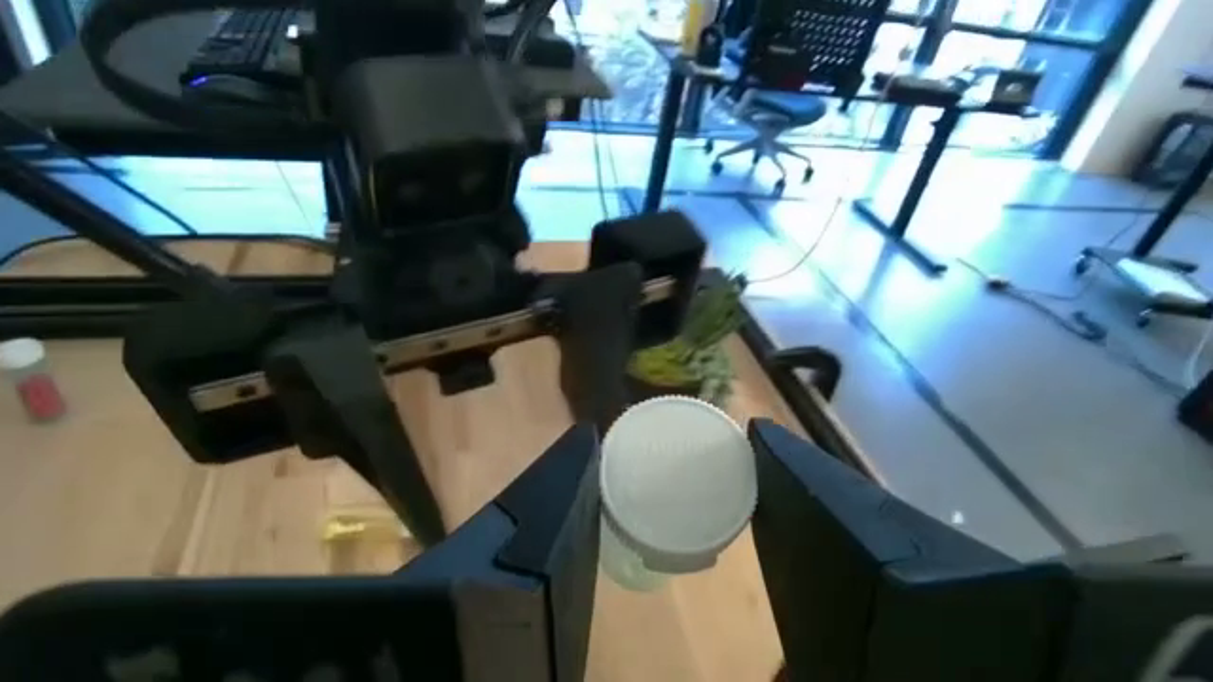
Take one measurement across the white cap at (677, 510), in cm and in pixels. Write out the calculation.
Physical size: about 2.8 cm
Endpoints: (675, 396), (679, 574)
Size in pixels = sqrt((679 - 675)^2 + (574 - 396)^2) = 178 px
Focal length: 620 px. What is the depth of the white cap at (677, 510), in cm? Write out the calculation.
Distance = focal length * physical size / size in pixels = 620 * 2.8 / 178 = 9.8 cm
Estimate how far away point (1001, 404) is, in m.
2.213
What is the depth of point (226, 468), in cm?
45.1
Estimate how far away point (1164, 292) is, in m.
2.870
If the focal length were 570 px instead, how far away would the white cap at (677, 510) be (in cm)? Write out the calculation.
Distance = focal length * physical size / size in pixels = 570 * 2.8 / 178 = 9.0 cm
